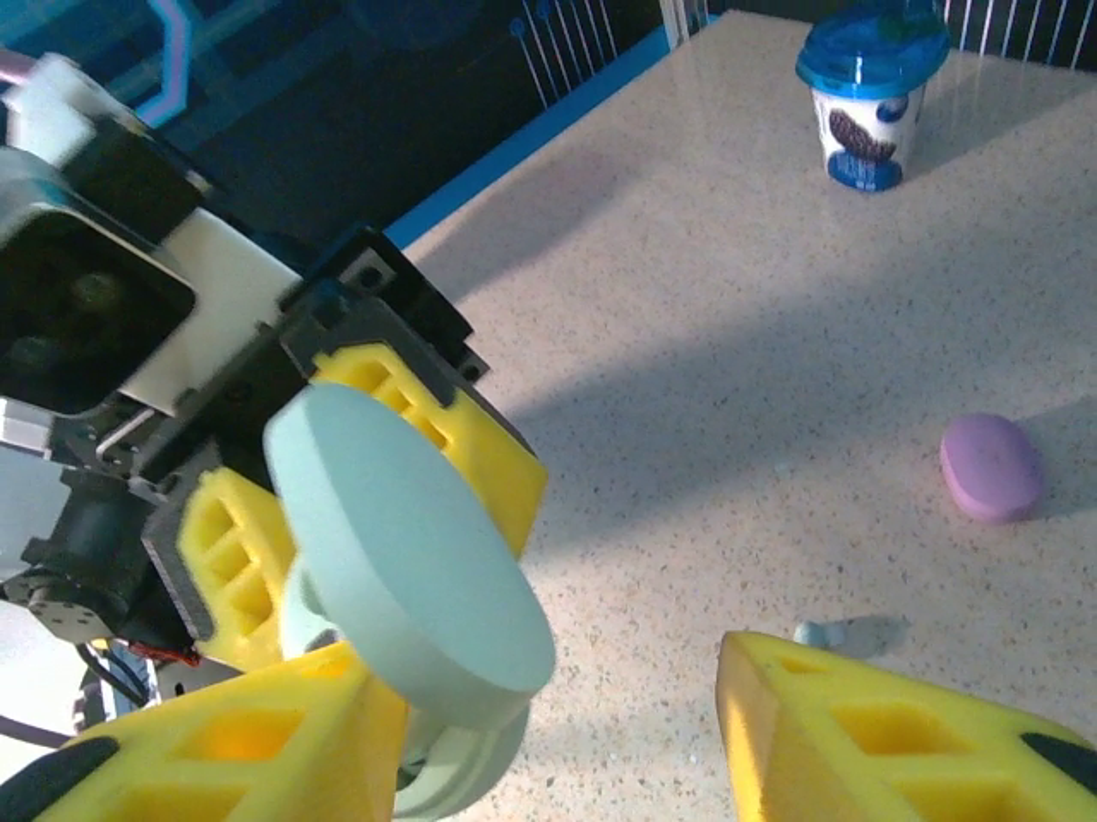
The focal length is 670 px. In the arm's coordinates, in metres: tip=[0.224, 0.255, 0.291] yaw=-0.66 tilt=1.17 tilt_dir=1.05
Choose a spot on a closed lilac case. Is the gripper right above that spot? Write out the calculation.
Closed lilac case: at (991, 466)
Spot straight below the gripper: (560, 666)
Offset right in the picture ≈ 0.155 m
Offset up in the picture ≈ 0.164 m
Picture right, in the arm's axes = (cos(yaw), sin(yaw)) = (cos(-0.66), sin(-0.66)) = (0.790, -0.613)
Picture up, in the arm's axes = (-sin(yaw), cos(yaw)) = (0.613, 0.790)
Move = offset right * picture right + offset up * picture up = 0.155 * (0.790, -0.613) + 0.164 * (0.613, 0.790) = (0.223, 0.035) m
New position = tip + move = (0.224, 0.255) + (0.223, 0.035) = (0.447, 0.290) m
Length of the move = sqrt(0.223^2 + 0.035^2) = 0.226 m
Lined up (within 0.02 m)? 0.226 >= 0.02, so no
